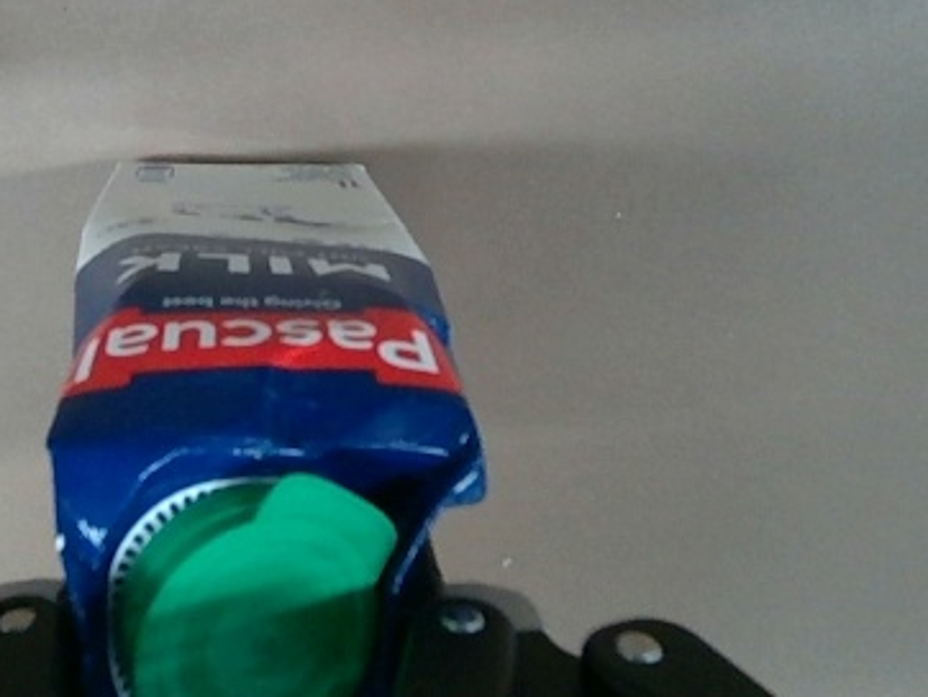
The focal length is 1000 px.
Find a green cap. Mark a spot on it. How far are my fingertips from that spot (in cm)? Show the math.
Where the fingertips would meet: pixel (268, 578), depth ≈ 16.4 cm
Green cap: pixel (247, 608), depth ≈ 11.3 cm
Ahead = object depth - fingertip depth = 11.3 - 16.4 = -5.1 cm
Right of the fingertips ≈ 0.1 cm
Down from the fingertips ≈ -1.6 cm
Distance = √(ahead² + right² + down²) = √((-5.1)² + 0.1² + (-1.6)²) = 5.3 cm
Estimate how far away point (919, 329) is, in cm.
32.6
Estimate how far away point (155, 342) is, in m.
0.132
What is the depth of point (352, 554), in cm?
11.5
